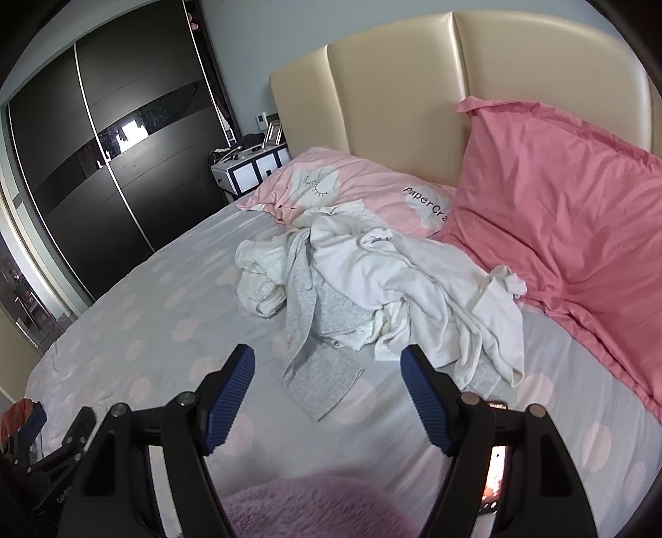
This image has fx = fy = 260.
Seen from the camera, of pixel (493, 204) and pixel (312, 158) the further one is pixel (312, 158).
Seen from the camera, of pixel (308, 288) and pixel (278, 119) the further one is pixel (278, 119).
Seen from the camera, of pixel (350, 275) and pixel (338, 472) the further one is pixel (350, 275).
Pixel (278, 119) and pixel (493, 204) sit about 51 in from each other.
